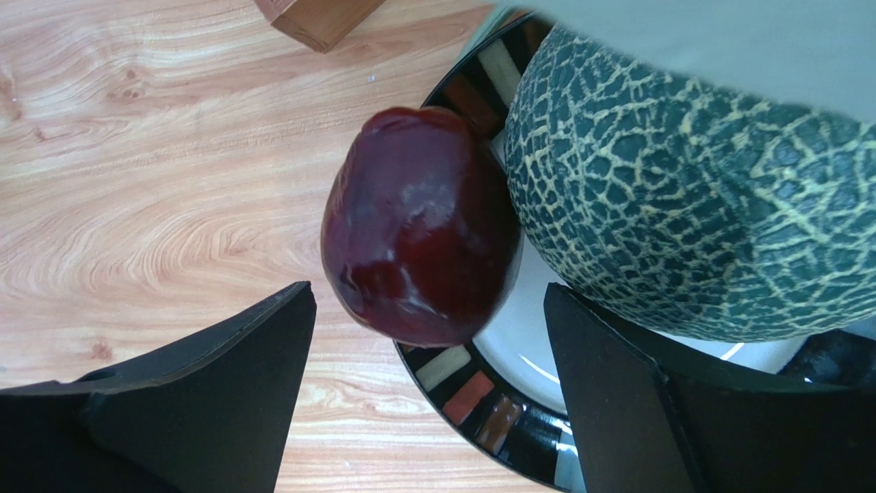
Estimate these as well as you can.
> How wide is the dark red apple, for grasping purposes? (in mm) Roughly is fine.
Around 60 mm.
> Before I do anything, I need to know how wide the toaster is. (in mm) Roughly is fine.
Can't see any toaster.
